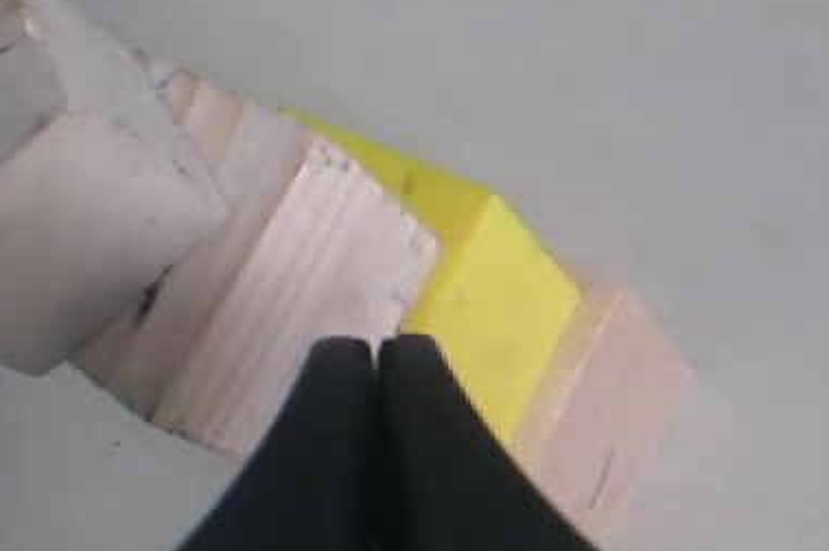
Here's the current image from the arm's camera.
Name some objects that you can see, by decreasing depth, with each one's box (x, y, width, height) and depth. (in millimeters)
yellow block: [295, 114, 287, 328], 217 mm
white wooden block: [77, 59, 360, 396], 174 mm

